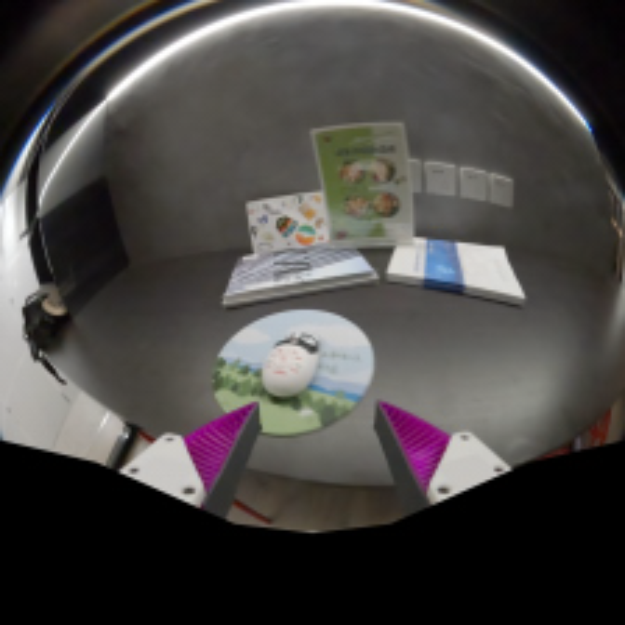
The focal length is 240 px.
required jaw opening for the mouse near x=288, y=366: 60 millimetres.
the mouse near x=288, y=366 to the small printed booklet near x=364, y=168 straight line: 463 millimetres.
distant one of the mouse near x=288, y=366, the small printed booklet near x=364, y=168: The small printed booklet.
